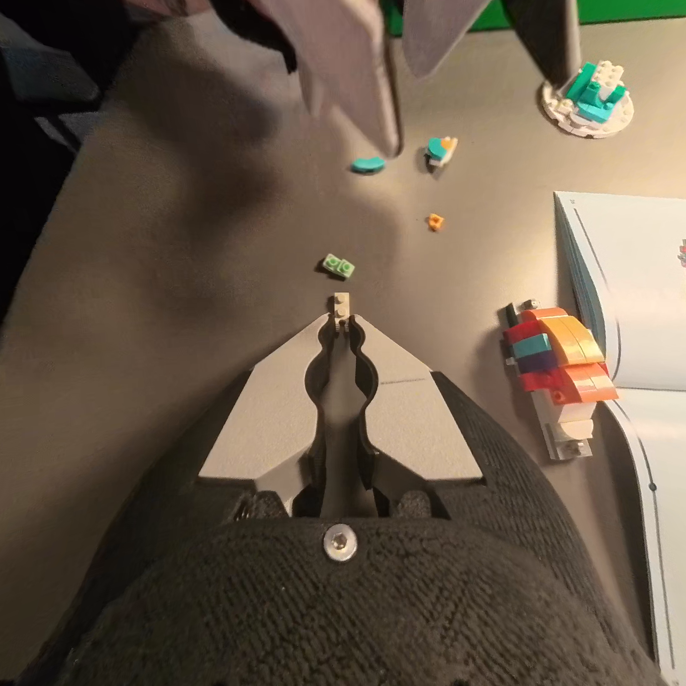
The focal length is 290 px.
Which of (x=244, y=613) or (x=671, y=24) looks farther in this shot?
(x=671, y=24)

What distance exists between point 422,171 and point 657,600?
24.0 cm

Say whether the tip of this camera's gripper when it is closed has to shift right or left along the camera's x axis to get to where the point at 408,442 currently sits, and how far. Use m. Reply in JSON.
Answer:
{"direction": "right", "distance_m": 0.017}

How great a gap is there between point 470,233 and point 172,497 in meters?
0.19

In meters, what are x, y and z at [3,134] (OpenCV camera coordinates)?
(-0.187, -0.115, 0.159)

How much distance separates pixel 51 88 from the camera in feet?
1.01

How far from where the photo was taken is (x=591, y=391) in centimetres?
12.0

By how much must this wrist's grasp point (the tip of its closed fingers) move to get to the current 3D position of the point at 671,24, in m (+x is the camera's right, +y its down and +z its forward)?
(0.274, -0.252, 0.086)

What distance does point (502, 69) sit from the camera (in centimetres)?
21.7

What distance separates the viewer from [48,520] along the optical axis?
0.12 metres

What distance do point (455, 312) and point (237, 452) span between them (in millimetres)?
133

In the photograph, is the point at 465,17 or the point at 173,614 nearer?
the point at 173,614

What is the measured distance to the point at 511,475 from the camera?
0.212 feet

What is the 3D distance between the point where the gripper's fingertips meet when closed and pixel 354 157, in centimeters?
11.4

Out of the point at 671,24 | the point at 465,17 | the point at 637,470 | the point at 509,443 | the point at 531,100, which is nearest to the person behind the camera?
the point at 509,443

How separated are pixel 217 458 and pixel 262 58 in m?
0.28

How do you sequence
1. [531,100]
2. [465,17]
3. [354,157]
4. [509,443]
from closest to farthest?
[509,443] → [465,17] → [354,157] → [531,100]

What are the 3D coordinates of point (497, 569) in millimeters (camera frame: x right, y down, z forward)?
(25, 37, 47)

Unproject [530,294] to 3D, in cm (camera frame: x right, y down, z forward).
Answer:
(10.7, -2.8, 16.4)

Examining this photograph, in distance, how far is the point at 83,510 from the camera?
0.414 ft

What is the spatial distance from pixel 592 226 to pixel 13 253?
0.34 metres

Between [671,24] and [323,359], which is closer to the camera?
[323,359]

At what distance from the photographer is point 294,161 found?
0.19 metres

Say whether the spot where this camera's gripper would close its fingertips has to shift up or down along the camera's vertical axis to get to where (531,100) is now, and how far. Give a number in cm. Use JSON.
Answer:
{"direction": "up", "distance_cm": 16.3}

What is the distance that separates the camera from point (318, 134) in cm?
19.3

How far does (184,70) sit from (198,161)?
0.09 meters

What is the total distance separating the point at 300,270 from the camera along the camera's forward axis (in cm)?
16.4
